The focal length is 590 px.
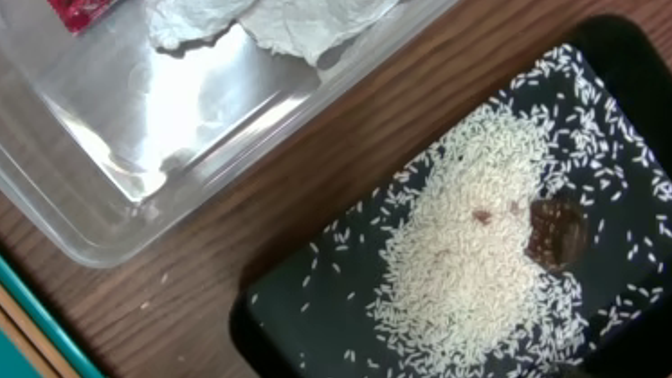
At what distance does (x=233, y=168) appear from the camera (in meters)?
0.301

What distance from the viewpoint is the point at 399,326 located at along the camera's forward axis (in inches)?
14.12

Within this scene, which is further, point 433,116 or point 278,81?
point 433,116

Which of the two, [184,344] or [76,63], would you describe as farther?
[184,344]

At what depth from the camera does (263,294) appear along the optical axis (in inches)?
13.49

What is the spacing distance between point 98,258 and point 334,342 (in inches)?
6.68

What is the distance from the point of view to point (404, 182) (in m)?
0.350

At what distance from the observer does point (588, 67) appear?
0.364 meters

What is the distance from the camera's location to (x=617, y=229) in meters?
0.378

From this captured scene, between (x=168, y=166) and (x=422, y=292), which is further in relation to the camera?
(x=422, y=292)

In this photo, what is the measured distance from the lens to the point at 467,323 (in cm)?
36.6

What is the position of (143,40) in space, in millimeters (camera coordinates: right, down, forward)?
(-108, -84, 316)

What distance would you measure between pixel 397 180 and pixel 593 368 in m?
0.169

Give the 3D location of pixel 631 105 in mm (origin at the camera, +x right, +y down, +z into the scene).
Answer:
(172, -50, 369)

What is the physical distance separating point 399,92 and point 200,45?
0.119 metres

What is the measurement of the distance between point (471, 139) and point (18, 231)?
26.8 centimetres

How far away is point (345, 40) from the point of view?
0.321 metres

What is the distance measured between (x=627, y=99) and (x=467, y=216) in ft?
0.382

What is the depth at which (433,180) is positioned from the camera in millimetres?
353

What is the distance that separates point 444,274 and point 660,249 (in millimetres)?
136

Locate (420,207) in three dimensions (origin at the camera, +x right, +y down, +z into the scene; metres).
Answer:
(0.048, 0.011, 0.353)
